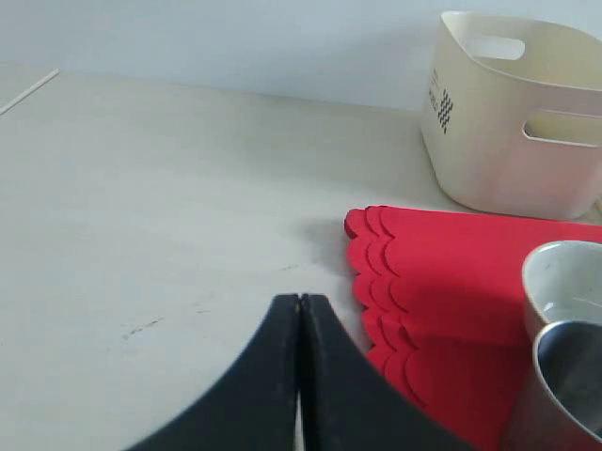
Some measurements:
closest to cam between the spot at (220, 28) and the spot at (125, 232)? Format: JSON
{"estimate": "spot at (125, 232)"}
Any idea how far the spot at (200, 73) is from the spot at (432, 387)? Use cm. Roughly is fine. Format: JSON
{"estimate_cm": 52}
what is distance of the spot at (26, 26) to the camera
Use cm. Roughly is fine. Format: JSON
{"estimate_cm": 64}
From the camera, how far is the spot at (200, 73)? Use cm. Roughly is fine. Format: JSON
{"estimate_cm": 66}
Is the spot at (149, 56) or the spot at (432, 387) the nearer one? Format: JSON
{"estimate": "spot at (432, 387)"}
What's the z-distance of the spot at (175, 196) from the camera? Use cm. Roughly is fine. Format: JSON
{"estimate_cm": 45}
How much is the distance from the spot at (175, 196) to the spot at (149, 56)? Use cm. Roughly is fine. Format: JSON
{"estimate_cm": 30}
